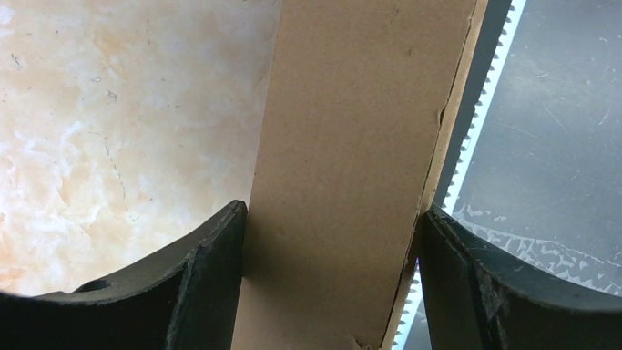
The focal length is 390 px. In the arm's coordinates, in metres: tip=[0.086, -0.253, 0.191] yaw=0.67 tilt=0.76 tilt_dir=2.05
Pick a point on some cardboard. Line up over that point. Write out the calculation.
Cardboard: pixel (386, 1)
Where the gripper would land: (332, 212)
Error right in the image ≈ 0.006 m
Error up in the image ≈ 0.065 m
Image right, in the arm's axes = (cos(yaw), sin(yaw)) = (cos(0.67), sin(0.67)) = (0.784, 0.621)
Image up, in the arm's axes = (-sin(yaw), cos(yaw)) = (-0.621, 0.784)
Move = error right × image right + error up × image up = 0.006 × (0.784, 0.621) + 0.065 × (-0.621, 0.784) = (-0.036, 0.055) m
Goal = tip + move = (0.086, -0.253) + (-0.036, 0.055) = (0.050, -0.198) m
Length of the move = √((-0.036)² + 0.055²) = 0.066 m
Lined up before the move (within 0.02 m)? 0.066 ≥ 0.02, so no
